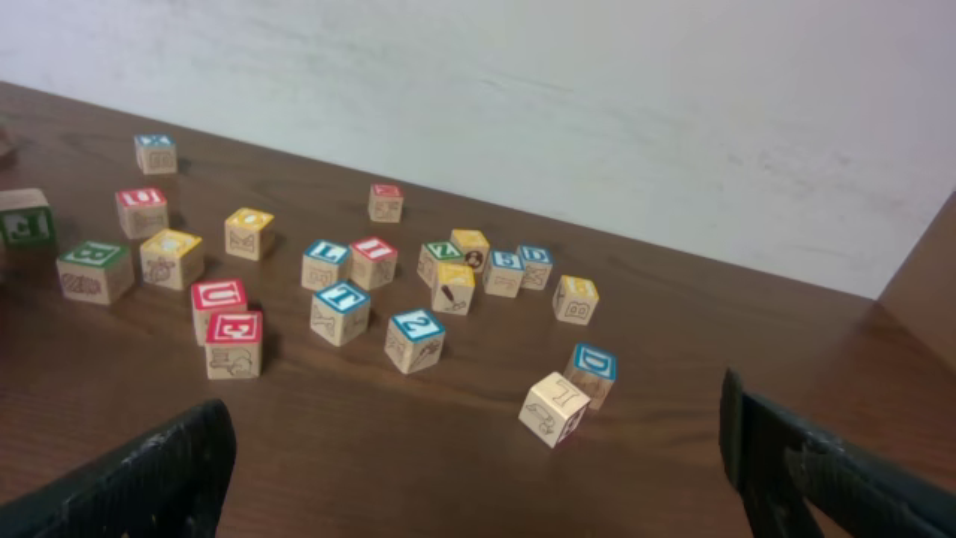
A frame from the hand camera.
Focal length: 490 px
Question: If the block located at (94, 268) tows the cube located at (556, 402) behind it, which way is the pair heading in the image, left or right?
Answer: left

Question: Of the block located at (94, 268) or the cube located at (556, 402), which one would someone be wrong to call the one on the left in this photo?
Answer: the cube

